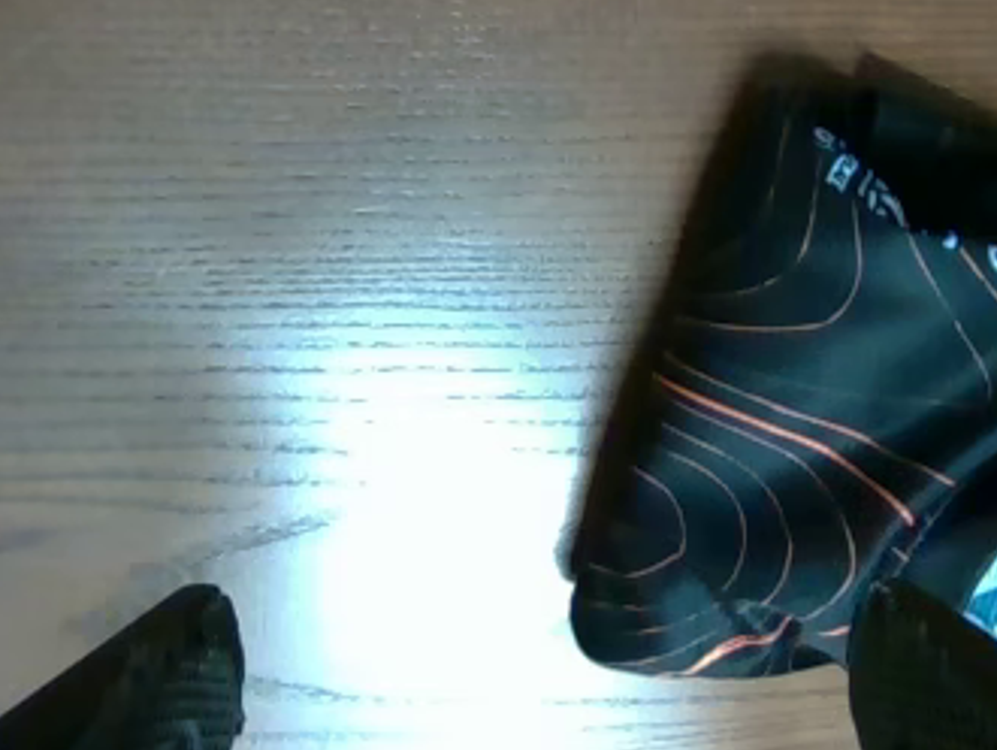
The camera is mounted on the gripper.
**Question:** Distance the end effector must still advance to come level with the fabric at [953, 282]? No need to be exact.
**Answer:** 15 cm

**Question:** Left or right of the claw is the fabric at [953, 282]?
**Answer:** right

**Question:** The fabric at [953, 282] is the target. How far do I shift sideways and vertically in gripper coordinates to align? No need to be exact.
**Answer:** right 10 cm and down 3 cm

